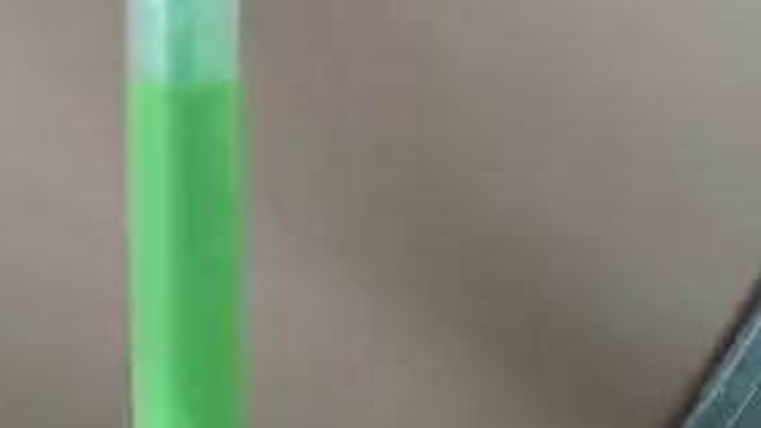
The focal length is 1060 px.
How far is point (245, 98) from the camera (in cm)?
40.1
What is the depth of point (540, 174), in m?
0.396
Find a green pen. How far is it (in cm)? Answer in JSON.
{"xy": [185, 142], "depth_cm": 13.1}
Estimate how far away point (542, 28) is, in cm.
39.2
